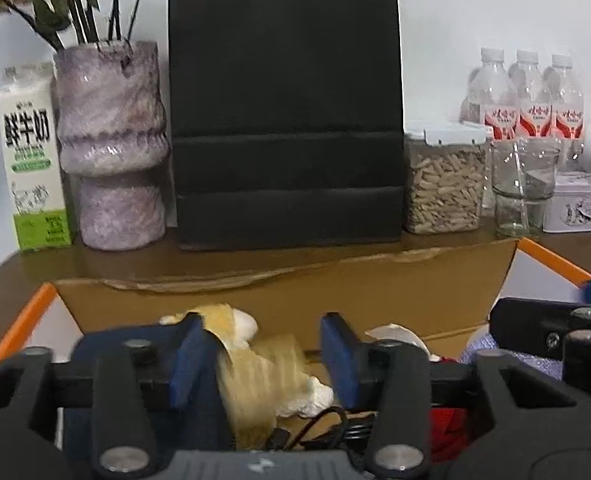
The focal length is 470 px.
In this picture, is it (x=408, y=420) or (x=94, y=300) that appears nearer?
(x=408, y=420)

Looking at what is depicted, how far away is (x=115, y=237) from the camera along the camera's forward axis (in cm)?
52.0

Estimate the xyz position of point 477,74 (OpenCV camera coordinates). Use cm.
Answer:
(25.0, -21.9, 57.1)

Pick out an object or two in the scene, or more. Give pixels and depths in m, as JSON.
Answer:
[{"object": "tall black paper bag", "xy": [285, 96], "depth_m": 0.482}]

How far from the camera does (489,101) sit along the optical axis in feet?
1.854

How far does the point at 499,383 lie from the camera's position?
8.4cm

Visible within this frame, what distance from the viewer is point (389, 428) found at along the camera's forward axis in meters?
0.071

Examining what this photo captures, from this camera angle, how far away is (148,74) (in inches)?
18.99

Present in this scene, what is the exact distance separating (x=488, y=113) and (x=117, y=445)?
59.8cm

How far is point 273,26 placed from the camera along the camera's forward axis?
460mm

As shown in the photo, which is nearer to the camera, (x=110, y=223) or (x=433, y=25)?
(x=110, y=223)

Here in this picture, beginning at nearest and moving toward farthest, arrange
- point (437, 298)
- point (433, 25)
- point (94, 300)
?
point (94, 300), point (437, 298), point (433, 25)

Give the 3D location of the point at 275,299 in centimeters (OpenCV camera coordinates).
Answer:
(-1.2, 3.8, 29.7)

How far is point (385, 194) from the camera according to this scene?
1.694 ft

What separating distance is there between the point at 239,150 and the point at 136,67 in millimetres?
148

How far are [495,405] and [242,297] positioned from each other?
0.228m

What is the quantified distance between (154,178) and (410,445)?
512 millimetres

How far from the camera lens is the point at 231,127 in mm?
490
